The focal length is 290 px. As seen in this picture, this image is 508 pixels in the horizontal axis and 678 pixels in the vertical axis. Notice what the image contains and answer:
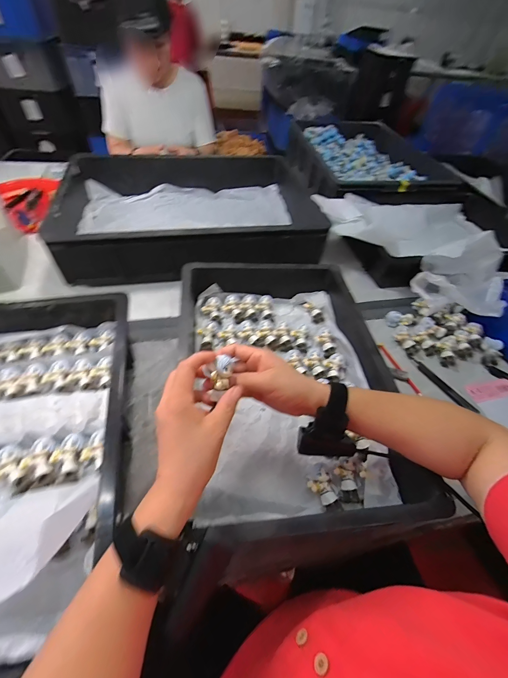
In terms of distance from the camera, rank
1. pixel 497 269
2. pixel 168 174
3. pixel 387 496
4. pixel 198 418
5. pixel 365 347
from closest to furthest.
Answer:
pixel 198 418 < pixel 387 496 < pixel 365 347 < pixel 497 269 < pixel 168 174

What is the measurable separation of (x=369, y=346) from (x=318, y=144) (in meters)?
0.864

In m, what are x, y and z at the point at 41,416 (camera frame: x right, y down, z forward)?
(-0.292, 0.106, 0.394)

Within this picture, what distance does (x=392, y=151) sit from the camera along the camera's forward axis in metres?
0.945

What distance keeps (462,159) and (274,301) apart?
690 mm

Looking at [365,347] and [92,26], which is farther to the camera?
[92,26]

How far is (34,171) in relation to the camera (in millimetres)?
887

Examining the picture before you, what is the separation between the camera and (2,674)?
0.222 meters

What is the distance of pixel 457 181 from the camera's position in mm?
706

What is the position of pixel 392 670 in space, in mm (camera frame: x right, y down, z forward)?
(91, 219, 190)

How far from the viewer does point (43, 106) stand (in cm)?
164.1

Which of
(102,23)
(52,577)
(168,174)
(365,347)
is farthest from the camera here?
(102,23)

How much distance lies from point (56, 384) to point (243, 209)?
0.657 meters

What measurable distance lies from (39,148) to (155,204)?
1.581m

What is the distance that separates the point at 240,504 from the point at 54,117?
2303 mm

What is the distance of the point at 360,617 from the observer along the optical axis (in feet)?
0.743

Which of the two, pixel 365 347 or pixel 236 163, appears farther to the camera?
pixel 236 163

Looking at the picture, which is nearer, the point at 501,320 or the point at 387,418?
the point at 387,418

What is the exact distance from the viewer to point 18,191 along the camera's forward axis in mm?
783

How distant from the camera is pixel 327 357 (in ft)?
1.748

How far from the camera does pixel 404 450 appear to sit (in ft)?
1.057

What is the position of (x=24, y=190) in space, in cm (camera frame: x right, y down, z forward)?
(-63.3, -40.9, 79.1)

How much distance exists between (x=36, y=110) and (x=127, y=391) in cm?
210.7
